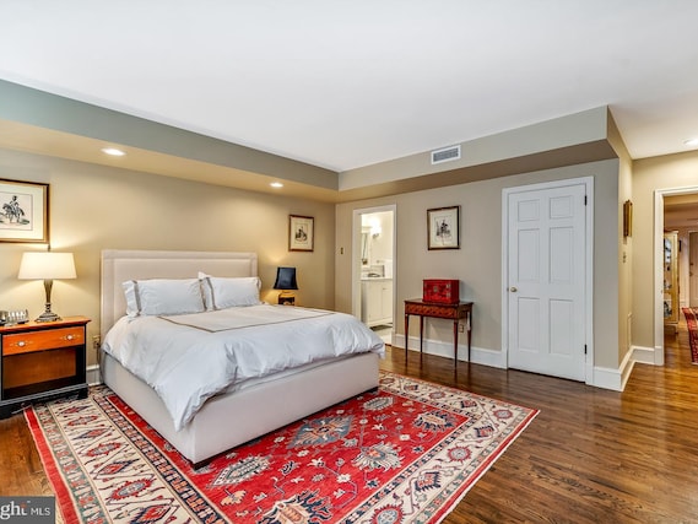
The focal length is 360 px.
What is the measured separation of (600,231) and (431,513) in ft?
10.2

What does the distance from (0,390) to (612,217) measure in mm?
5490

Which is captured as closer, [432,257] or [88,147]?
[88,147]

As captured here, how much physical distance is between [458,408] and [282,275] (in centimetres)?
281

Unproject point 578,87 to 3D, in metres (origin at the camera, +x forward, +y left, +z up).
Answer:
(2.57, -1.67, 1.27)

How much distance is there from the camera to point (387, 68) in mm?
2370

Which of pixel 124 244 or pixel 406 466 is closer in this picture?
pixel 406 466

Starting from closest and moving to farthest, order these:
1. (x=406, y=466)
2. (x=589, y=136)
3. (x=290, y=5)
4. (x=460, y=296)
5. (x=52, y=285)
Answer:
(x=290, y=5), (x=406, y=466), (x=589, y=136), (x=52, y=285), (x=460, y=296)

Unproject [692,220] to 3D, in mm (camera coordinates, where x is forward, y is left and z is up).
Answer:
(7641, -7520, 913)

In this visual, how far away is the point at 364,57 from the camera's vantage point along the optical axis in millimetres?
2247

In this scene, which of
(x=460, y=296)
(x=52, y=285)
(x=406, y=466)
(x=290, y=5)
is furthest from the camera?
(x=460, y=296)

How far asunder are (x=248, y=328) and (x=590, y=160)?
11.6 ft

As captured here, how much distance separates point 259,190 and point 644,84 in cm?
415

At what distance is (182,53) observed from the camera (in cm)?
225

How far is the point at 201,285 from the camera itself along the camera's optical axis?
4.07m

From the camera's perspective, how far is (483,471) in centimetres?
210

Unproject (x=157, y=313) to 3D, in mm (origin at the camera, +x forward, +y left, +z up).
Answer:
(3546, 1819, -491)

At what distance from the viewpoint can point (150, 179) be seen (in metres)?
4.09

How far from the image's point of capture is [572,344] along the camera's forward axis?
12.1 feet

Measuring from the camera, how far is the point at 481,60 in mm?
2256

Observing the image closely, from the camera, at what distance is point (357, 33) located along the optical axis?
2021 millimetres

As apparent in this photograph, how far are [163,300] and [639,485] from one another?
153 inches
